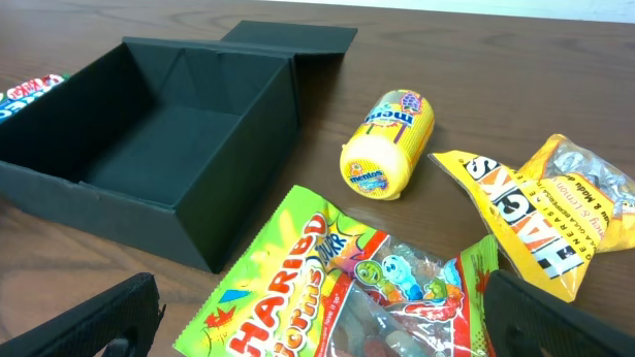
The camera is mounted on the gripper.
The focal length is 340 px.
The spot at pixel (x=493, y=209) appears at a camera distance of 21.2cm.
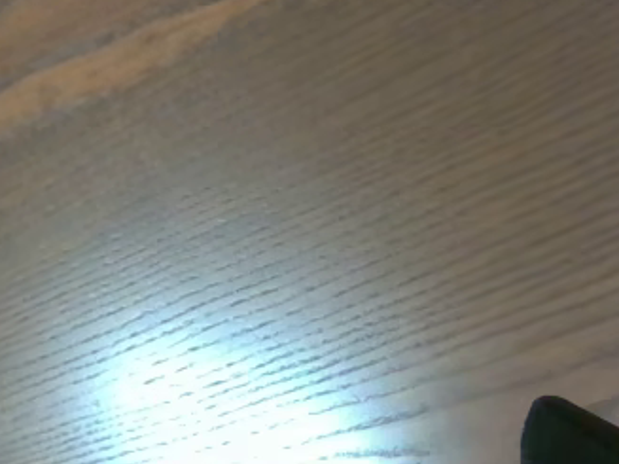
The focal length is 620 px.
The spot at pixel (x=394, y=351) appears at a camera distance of 24.5cm.
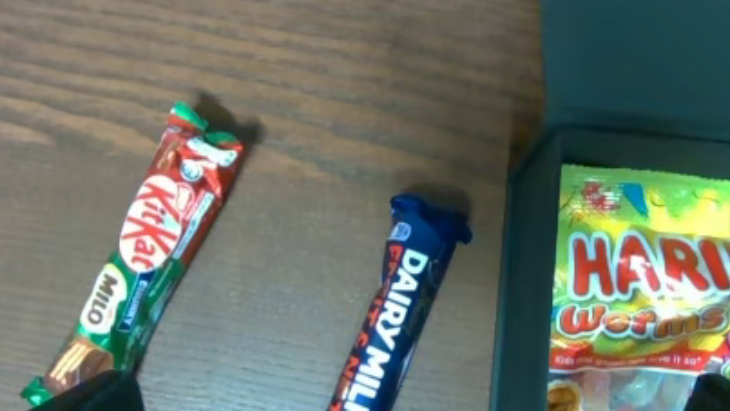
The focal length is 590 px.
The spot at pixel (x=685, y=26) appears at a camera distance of 21.8cm.
